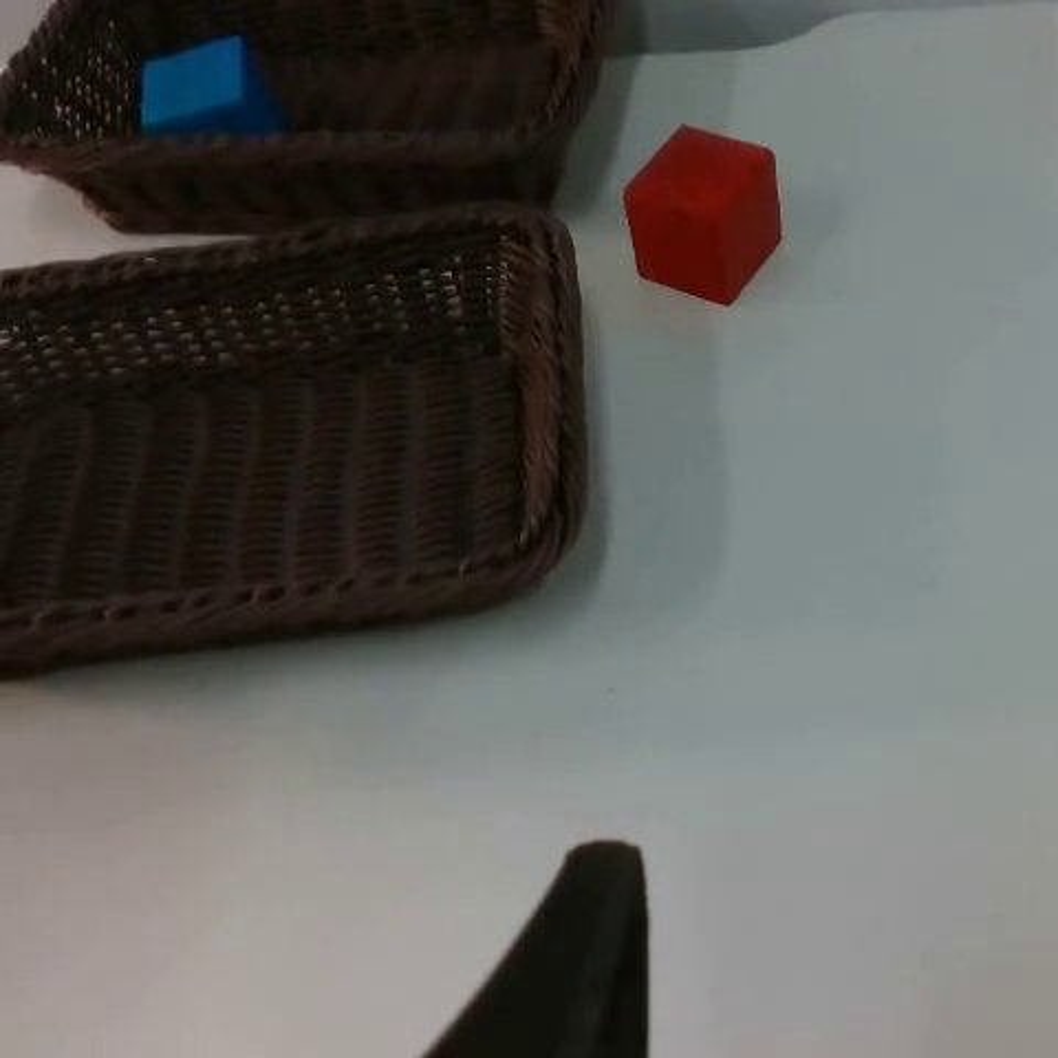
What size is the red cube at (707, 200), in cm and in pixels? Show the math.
Real size ≈ 6.6 cm
Edge pixels: (679, 287), (729, 137)
Apparent size = √((729 - 679)² + (287 - 137)²) = 158 px
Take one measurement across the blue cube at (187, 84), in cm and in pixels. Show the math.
Real size ≈ 5.6 cm
Edge pixels: (144, 84), (267, 84)
Apparent size = 267 - 144 = 123 px
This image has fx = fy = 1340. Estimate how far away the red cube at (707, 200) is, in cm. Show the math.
Distance from the camera = focal length · real size / apparent size = 1340 · 6.6 / 158 = 56.0 cm
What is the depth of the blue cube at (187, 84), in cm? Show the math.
Distance from the camera = focal length · real size / apparent size = 1340 · 5.6 / 123 = 61.0 cm
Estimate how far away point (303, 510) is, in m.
0.525
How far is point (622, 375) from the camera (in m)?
0.570
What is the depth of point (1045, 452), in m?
0.515
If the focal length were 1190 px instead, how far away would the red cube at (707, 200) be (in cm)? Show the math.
Distance from the camera = focal length · real size / apparent size = 1190 · 6.6 / 158 = 49.7 cm
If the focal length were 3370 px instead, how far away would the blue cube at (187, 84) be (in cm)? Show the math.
Distance from the camera = focal length · real size / apparent size = 3370 · 5.6 / 123 = 153.4 cm
